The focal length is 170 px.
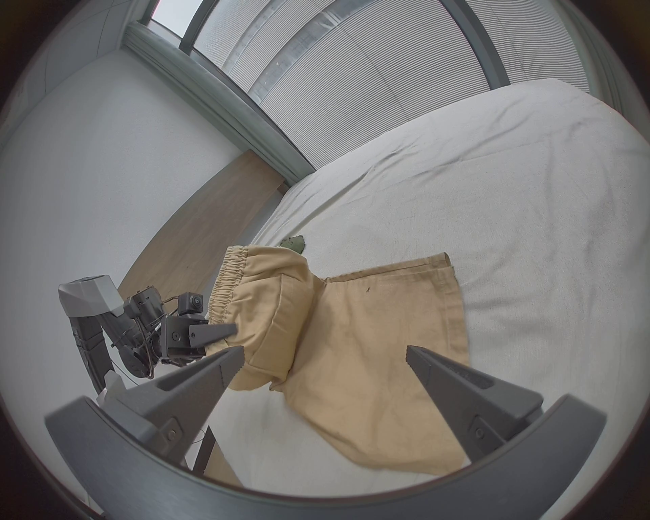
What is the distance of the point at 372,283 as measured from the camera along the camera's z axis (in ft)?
0.946

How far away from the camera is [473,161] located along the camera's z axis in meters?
0.279

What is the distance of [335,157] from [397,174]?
881mm

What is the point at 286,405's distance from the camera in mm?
245

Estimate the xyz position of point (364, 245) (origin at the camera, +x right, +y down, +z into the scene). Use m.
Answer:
(0.085, -0.033, 0.369)

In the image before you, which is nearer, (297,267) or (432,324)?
(432,324)

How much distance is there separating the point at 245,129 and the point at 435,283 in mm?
1453

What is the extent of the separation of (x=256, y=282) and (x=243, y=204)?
3.566ft

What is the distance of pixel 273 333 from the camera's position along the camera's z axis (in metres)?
0.203

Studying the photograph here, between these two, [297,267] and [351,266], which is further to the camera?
[351,266]

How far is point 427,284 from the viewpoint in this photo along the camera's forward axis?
216 mm

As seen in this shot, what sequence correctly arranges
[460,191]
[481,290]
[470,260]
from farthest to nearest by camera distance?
[460,191] > [470,260] > [481,290]

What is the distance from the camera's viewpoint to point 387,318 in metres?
0.238

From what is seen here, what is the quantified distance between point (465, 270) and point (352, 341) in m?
0.191

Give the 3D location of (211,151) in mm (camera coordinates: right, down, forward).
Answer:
(-836, -814, 1030)

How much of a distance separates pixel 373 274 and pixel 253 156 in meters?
1.396

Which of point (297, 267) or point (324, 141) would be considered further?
point (324, 141)

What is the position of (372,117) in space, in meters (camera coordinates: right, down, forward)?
(0.293, -0.871, 0.866)

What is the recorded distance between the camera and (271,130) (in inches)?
40.44

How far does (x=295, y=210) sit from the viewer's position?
86.5cm

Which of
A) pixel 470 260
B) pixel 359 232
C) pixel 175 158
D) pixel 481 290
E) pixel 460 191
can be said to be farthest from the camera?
pixel 175 158

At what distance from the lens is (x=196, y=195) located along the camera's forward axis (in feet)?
2.954

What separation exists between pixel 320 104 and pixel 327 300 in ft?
4.013
